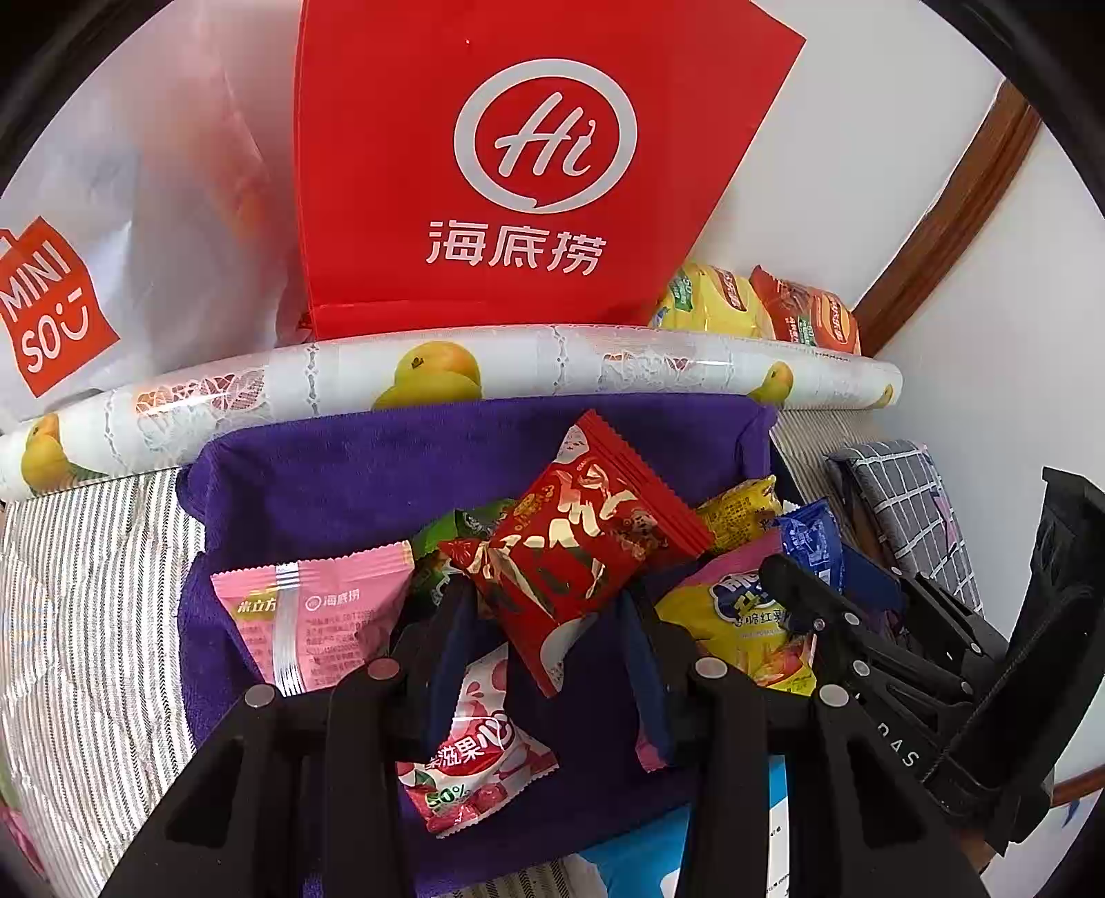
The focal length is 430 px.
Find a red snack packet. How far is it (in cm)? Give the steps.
Location: (596, 512)
Endpoints: (498, 618), (655, 476)
Apparent size = sqrt((655 - 498)**2 + (618 - 476)**2) = 212 px
Physical size ~ 6.0 cm
Depth = focal length * physical size / apparent size = 430 * 6.0 / 212 = 12.2 cm
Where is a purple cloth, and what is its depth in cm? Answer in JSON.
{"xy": [324, 488], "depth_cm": 18.9}
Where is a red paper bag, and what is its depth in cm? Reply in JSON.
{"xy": [496, 160], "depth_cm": 15.1}
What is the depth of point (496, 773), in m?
0.141
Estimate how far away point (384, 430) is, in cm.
19.4
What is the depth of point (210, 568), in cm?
12.6
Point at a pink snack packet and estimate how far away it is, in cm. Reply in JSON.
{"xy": [312, 622], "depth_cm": 11.4}
